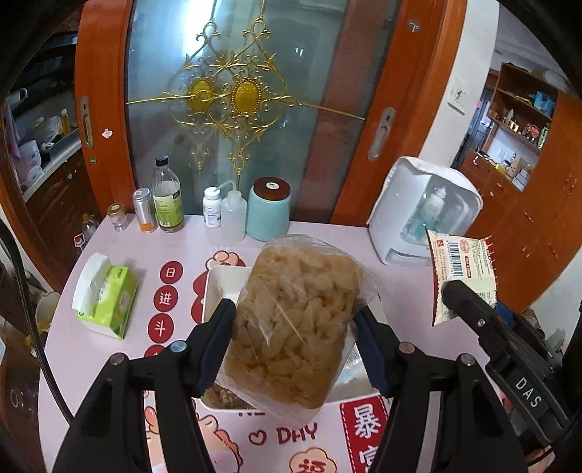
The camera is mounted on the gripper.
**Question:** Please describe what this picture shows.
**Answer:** A black two-jawed gripper holds a clear plastic bag of light brown food above a pale table with various containers, while a second black arm holds a small packet to the right.

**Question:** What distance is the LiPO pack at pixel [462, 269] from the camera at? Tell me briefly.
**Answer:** Approximately 5.0 in.

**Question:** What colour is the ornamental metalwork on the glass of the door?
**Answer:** The ornamental metalwork is gold.

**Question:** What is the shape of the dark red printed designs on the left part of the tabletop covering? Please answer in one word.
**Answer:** Round

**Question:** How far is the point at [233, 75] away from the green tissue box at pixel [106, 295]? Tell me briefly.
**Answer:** Roughly 20.3 in.

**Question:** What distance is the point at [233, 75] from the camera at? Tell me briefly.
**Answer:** Maybe 14.7 in.

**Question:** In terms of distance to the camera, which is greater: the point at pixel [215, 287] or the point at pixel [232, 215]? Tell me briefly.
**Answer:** That's the point at pixel [232, 215].

